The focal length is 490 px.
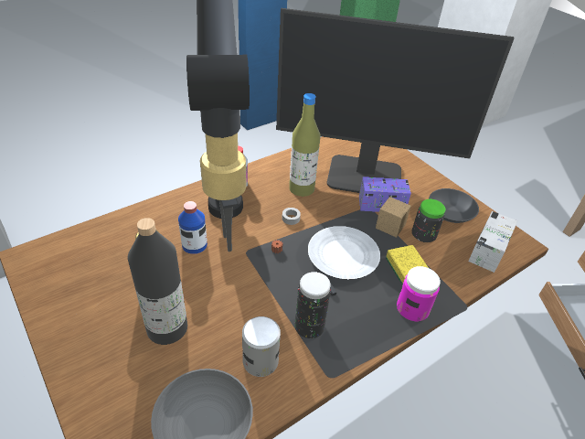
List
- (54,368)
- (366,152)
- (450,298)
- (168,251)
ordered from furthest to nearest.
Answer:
(366,152) > (450,298) > (54,368) > (168,251)

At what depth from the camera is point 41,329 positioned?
104.2cm

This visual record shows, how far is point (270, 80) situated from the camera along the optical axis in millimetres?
2819

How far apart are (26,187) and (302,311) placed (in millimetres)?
2019

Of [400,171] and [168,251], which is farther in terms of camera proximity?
[400,171]

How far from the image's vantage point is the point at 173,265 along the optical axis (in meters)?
0.90

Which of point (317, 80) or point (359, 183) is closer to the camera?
point (317, 80)

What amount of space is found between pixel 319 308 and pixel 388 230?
1.345 ft

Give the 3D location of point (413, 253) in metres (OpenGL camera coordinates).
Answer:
(0.305, -0.086, -1.225)

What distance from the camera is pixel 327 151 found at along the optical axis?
158.9 centimetres

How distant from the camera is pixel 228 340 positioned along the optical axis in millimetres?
1047

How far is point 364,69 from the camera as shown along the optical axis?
1.27 metres

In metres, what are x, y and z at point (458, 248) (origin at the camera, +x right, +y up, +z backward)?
(0.440, -0.076, -1.292)

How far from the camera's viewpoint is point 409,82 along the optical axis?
126.9 cm

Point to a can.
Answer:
(260,346)

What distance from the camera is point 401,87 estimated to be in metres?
1.28

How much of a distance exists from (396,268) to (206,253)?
0.48m

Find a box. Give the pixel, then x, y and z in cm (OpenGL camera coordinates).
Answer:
[392,217], at (26.2, 0.6, -127.5)

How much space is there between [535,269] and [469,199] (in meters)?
1.06

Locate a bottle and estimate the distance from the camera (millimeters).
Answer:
(157, 284), 901 millimeters
